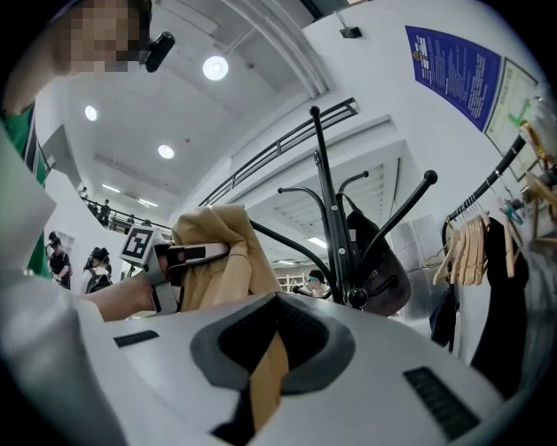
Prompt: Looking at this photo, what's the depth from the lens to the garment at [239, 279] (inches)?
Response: Looks like 7.0 in.

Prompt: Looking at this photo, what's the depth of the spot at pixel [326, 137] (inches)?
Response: Looks like 47.1 in.

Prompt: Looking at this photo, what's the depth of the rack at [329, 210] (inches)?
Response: Looks like 10.8 in.

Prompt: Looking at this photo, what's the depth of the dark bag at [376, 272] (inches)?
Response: Looks like 11.3 in.

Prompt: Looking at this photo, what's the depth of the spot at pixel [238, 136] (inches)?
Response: Looks like 139.0 in.

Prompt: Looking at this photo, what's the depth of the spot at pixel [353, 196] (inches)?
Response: Looks like 81.5 in.

